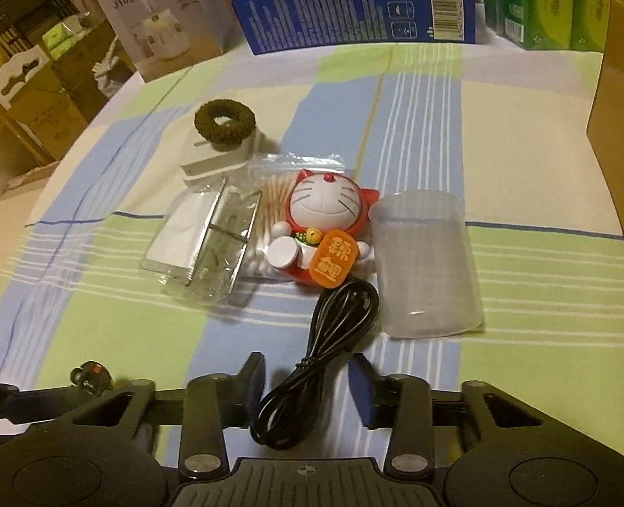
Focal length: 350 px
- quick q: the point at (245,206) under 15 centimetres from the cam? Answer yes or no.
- No
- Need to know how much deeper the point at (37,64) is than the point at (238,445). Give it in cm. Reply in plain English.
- 80.0 centimetres farther.
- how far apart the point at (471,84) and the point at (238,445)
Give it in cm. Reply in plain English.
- Straight line: 34.0 centimetres.
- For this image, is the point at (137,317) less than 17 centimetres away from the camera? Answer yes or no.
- No
